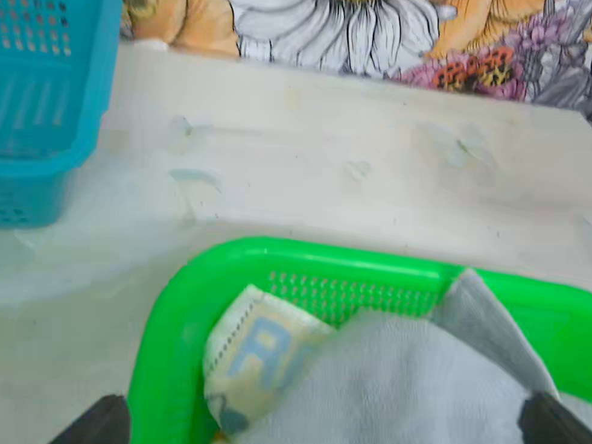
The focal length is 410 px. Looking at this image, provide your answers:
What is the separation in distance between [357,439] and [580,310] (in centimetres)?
21.1

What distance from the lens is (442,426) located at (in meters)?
0.229

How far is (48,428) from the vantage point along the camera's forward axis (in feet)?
0.904

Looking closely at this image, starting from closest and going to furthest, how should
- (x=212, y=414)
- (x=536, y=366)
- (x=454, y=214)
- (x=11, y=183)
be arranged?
(x=536, y=366) < (x=11, y=183) < (x=212, y=414) < (x=454, y=214)

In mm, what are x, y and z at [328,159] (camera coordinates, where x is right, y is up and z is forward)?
(39, 70, 472)

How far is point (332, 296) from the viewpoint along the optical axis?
29.8 centimetres

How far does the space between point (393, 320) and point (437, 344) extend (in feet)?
0.102

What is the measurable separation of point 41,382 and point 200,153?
22.5 cm

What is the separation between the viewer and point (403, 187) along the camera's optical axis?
0.478 meters

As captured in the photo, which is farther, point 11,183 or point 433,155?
point 433,155

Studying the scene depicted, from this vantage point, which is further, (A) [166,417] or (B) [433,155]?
(B) [433,155]

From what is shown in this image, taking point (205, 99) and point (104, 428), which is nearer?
point (104, 428)

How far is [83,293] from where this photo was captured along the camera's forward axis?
325 millimetres

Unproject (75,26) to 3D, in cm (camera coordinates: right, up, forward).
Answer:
(-22.1, 18.7, 41.7)

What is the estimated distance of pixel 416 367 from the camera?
0.245 metres

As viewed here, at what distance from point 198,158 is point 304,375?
0.244 metres

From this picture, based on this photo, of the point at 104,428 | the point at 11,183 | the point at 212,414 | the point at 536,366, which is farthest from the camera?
the point at 212,414

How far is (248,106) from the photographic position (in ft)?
1.600

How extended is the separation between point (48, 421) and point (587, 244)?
0.588 meters

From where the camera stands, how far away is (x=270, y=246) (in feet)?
0.893

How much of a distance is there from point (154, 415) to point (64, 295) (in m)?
0.157

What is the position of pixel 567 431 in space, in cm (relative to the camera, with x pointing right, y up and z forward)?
(5.3, -3.8, 7.9)

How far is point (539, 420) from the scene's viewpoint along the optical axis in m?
0.089
